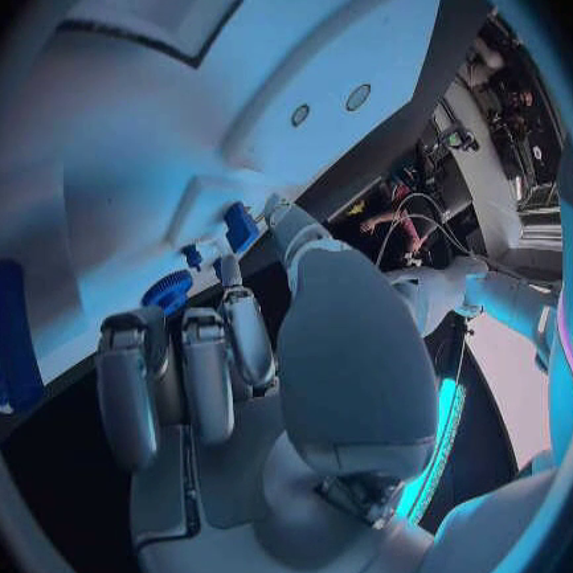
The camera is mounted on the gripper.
Which is nearer to us in this shot, the point at 269,106 or the point at 357,118?
the point at 269,106
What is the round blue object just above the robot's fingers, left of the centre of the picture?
It is a blue gear with teeth around its edge.
Could you estimate how far the point at 356,118 is from the camera?
120 mm
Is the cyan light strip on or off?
On, glowing brightly
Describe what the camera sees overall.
A grey and white robotic hand with chunky segmented fingers fills the lower middle of a round, fisheye view. Beyond it is a pale surface with a few blue parts on it, lit with a bluish tint. On the right are white robot parts, a glowing cyan light strip and a dark, cluttered background.
Of the point at 330,109 and the gear at pixel 168,293, which is a longer way from the camera?
the gear at pixel 168,293
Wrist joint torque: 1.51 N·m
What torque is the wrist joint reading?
The wrist joint torque reads 1.51 N·m.
